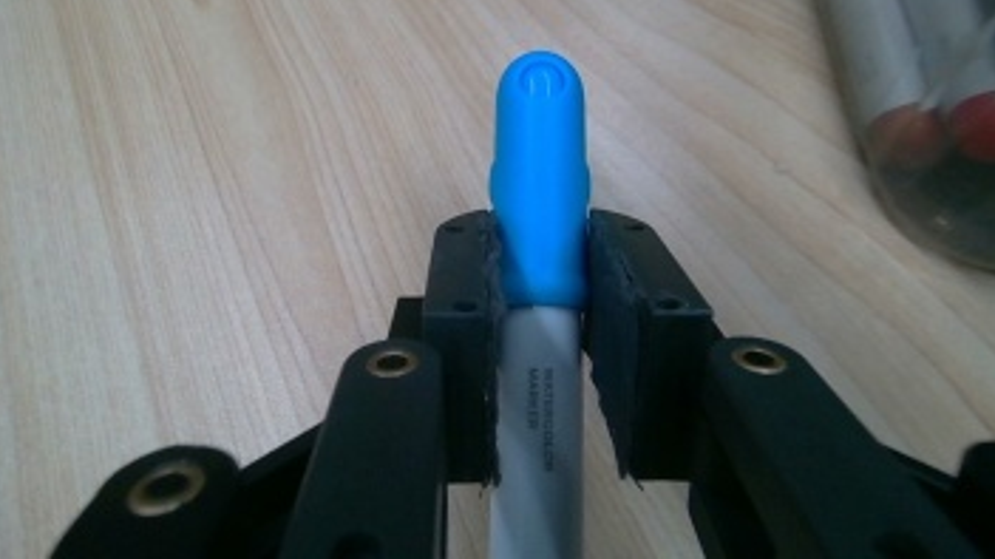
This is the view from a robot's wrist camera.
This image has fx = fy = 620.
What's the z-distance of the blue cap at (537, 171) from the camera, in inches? 4.1 inches
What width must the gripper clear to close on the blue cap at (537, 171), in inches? 0.7 inches
